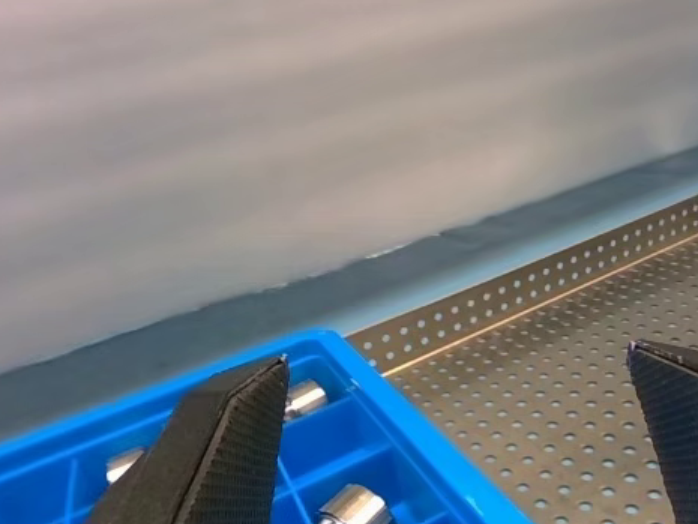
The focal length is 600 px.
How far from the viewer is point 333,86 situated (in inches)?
23.57

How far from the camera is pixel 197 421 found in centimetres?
7.9

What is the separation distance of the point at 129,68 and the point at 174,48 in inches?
1.65

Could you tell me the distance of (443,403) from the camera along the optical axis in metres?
0.370

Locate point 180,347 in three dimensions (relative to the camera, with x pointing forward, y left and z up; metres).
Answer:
(0.543, 0.149, -0.077)

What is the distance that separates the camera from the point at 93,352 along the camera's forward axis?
1.911 ft

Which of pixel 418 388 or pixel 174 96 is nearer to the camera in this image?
pixel 418 388

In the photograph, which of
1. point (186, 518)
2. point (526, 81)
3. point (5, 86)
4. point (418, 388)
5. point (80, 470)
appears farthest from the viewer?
point (526, 81)

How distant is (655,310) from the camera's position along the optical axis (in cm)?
42.3

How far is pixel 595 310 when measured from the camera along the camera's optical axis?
441mm

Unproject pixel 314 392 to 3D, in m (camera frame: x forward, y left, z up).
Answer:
(0.347, 0.020, -0.077)

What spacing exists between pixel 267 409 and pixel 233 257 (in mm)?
540

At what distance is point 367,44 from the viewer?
1.958 feet

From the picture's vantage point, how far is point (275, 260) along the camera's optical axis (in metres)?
0.637

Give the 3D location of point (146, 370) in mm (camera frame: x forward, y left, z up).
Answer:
(517, 171, -93)

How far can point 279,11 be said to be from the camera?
560mm

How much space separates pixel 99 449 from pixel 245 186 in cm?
32.7

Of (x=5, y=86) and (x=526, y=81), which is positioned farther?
(x=526, y=81)

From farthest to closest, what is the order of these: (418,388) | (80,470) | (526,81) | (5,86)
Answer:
(526,81) > (5,86) > (418,388) > (80,470)

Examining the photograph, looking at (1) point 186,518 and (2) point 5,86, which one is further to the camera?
(2) point 5,86

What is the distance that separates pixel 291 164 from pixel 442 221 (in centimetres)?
19.0

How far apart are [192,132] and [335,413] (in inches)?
13.82

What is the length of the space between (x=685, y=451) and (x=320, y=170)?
558 mm
